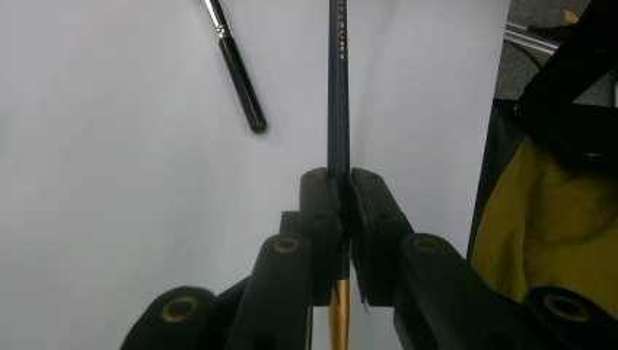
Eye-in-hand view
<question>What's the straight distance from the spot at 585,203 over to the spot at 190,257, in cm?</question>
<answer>31.9 centimeters.</answer>
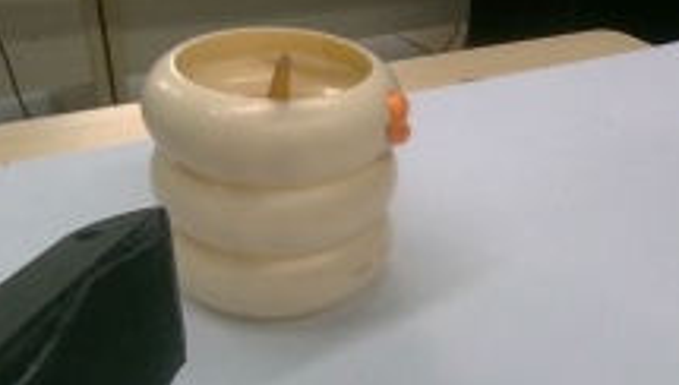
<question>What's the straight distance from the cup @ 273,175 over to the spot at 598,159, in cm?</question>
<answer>25.9 centimeters.</answer>
